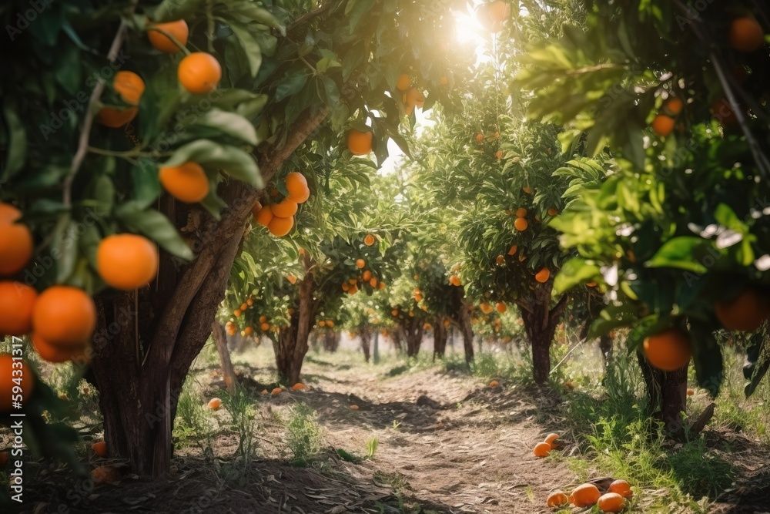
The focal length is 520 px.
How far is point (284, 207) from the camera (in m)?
2.711
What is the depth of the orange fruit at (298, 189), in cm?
262.3
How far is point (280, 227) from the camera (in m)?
2.789
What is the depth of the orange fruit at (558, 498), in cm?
355.5
